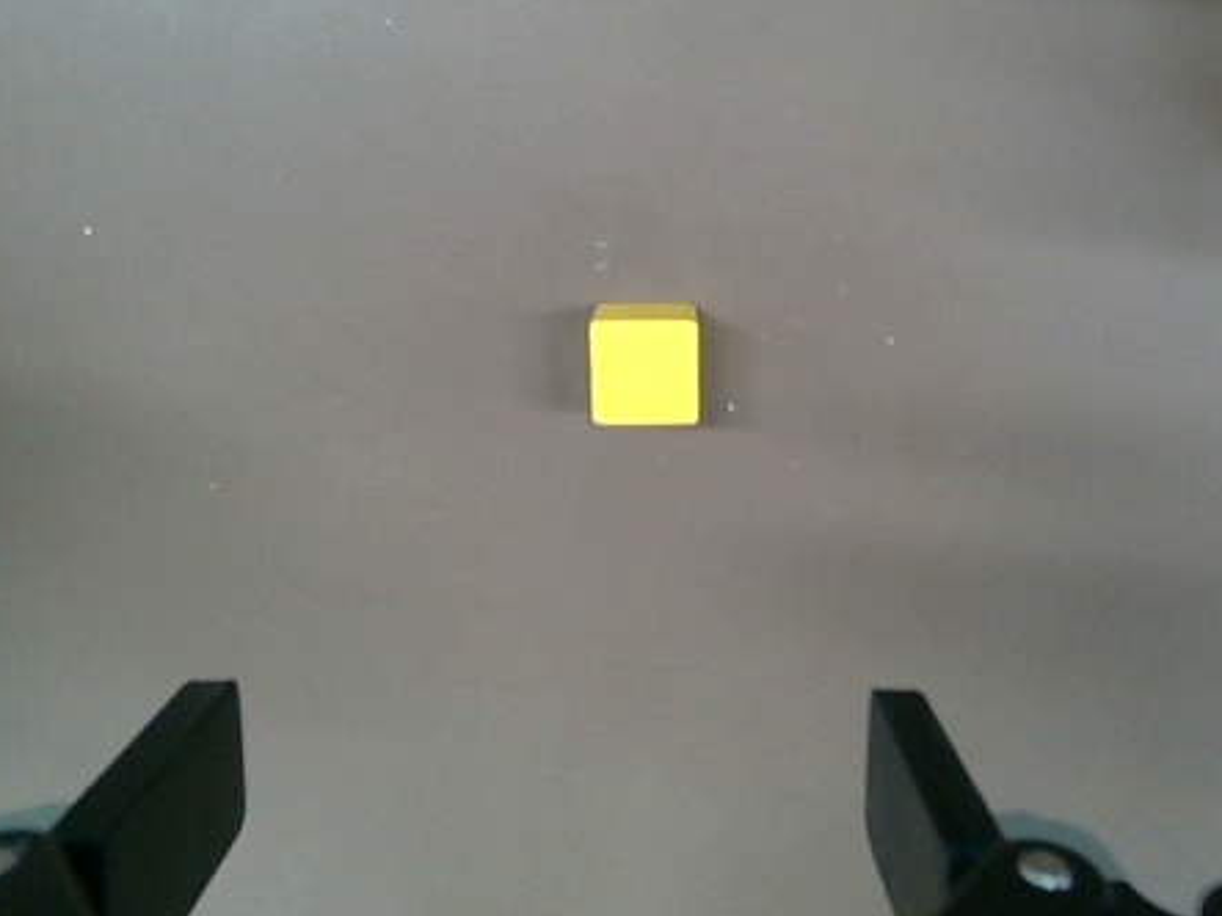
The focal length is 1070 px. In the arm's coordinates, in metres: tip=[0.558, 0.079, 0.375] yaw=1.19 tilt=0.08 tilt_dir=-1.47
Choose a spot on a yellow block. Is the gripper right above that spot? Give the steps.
Yellow block: at (644, 343)
Spot straight below the gripper: (657, 344)
Offset right in the picture ≈ -0.006 m
Offset up in the picture ≈ 0.001 m
Picture right, in the arm's axes = (cos(yaw), sin(yaw)) = (cos(1.19), sin(1.19)) = (0.372, 0.928)
Picture up, in the arm's axes = (-sin(yaw), cos(yaw)) = (-0.928, 0.372)
Move = offset right * picture right + offset up * picture up = -0.006 * (0.372, 0.928) + 0.001 * (-0.928, 0.372) = (-0.003, -0.005) m
Target = tip + move = (0.558, 0.079) + (-0.003, -0.005) = (0.555, 0.074) m
Length of the move = sqrt((-0.003)^2 + (-0.005)^2) = 0.006 m
Lined up (within 0.02 m)? 0.006 < 0.02, so yes
